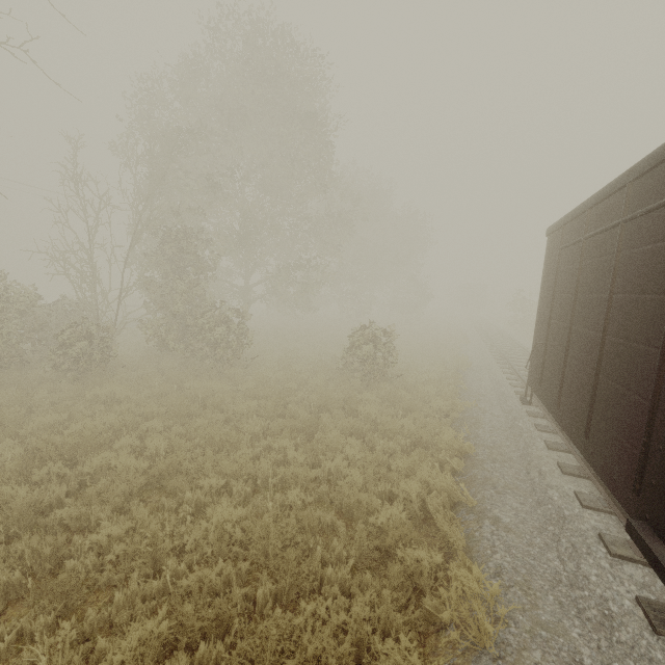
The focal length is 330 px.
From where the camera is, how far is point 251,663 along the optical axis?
3.38 m

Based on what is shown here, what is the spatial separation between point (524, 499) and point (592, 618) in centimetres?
215

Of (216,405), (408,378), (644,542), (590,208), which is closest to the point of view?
(644,542)

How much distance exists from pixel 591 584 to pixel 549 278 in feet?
18.0

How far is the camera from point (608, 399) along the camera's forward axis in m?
3.96

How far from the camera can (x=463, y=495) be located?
19.5ft

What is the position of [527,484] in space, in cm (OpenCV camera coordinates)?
(353, 276, 603)

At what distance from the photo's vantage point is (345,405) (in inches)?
384

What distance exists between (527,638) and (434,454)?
153 inches

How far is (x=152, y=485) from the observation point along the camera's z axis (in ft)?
20.1

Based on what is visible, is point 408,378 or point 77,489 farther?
point 408,378

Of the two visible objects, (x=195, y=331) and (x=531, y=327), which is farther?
(x=531, y=327)

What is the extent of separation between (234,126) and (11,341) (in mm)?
12856

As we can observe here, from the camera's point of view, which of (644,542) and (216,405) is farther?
(216,405)

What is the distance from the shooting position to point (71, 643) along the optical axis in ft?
11.6

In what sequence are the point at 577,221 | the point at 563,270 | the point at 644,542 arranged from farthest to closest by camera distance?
the point at 563,270 → the point at 577,221 → the point at 644,542

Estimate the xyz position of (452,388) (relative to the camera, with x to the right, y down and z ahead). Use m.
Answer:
(4.24, 1.96, 11.75)

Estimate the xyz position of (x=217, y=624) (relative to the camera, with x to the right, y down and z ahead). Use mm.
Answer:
(-1193, 3039, 3455)

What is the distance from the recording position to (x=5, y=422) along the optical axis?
7379 millimetres

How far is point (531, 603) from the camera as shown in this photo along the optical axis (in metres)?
3.70

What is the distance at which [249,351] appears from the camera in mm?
16984

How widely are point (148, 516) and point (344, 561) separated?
294cm
